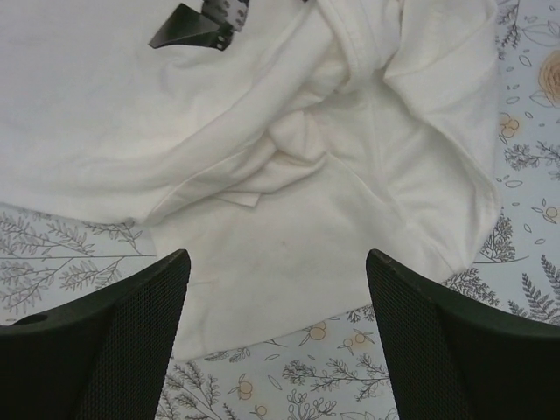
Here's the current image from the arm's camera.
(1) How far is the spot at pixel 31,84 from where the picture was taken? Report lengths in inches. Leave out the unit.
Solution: 10.0
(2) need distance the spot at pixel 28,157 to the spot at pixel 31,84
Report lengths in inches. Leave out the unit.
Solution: 2.2
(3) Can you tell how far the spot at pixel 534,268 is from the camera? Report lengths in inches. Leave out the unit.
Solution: 9.2
